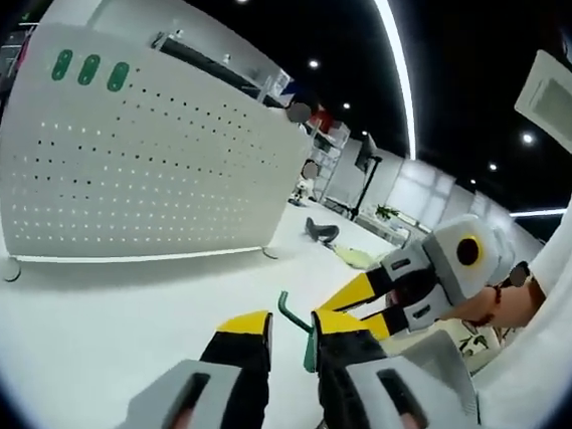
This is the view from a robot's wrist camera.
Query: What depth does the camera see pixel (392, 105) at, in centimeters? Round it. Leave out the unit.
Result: 338
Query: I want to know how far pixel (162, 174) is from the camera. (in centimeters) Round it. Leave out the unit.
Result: 32
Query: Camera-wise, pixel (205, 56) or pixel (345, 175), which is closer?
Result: pixel (205, 56)
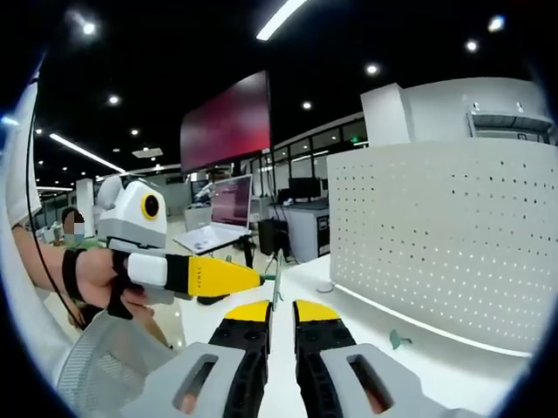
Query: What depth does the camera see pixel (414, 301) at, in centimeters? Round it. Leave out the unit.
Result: 28
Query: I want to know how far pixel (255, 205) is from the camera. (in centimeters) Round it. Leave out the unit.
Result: 549
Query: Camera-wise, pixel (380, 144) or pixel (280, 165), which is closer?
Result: pixel (380, 144)
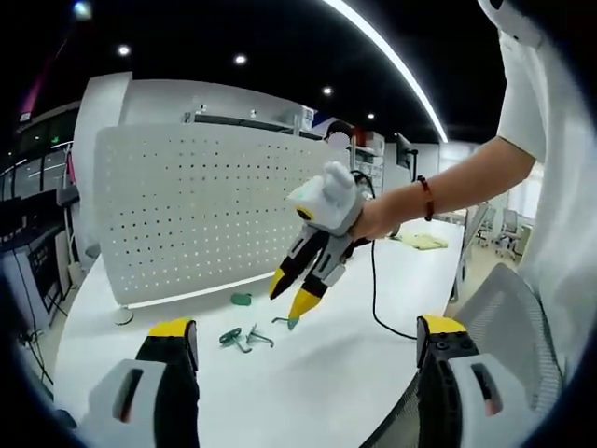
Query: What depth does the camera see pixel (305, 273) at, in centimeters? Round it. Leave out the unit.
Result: 54
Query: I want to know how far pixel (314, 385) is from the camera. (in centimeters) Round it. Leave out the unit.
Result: 20
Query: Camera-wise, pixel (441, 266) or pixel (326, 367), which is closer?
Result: pixel (326, 367)
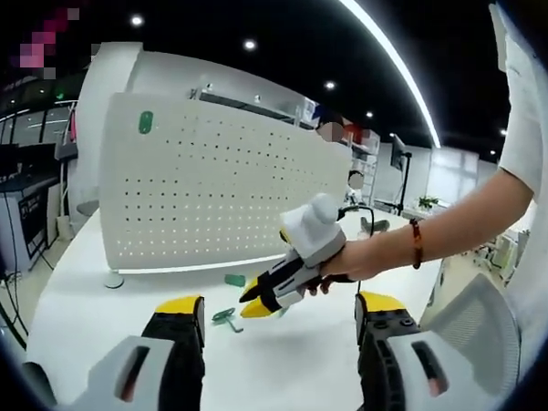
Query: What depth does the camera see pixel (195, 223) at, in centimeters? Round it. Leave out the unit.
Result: 39
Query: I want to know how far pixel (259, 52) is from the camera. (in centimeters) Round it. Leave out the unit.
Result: 232
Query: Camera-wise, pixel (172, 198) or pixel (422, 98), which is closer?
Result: pixel (172, 198)
